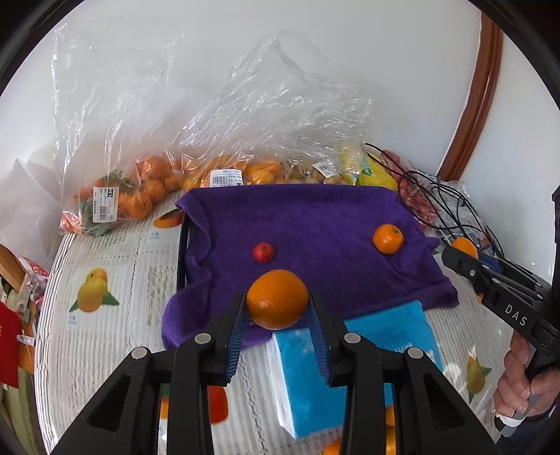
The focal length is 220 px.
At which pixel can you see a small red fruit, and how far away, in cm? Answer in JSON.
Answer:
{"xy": [263, 253], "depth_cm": 24.1}

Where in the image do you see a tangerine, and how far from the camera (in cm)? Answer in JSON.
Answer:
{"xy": [387, 239], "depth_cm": 26.3}

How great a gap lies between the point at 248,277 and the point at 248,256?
0.097 ft

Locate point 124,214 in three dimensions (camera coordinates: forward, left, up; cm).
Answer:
(24.8, 21.5, 4.1)

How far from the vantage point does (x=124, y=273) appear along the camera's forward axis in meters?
0.217

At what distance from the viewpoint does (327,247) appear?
0.276m

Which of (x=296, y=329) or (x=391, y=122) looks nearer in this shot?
(x=296, y=329)

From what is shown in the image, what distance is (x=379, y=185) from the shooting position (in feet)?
1.149

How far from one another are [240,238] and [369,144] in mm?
362

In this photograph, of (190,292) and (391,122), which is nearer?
(190,292)

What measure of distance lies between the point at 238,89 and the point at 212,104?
0.038 meters

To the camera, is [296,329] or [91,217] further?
[91,217]

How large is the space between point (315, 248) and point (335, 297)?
0.234 feet

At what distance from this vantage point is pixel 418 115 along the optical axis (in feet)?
1.210

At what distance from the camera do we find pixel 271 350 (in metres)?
0.164

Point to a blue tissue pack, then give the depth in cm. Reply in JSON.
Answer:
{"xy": [318, 402], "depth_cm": 11.5}

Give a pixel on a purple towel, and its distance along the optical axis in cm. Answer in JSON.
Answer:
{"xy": [315, 224], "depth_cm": 30.2}

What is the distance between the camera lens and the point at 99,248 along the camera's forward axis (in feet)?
0.764

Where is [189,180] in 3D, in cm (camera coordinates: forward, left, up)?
(30.3, 13.5, 9.5)

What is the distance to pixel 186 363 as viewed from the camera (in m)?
0.059

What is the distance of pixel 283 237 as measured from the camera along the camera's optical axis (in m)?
0.281
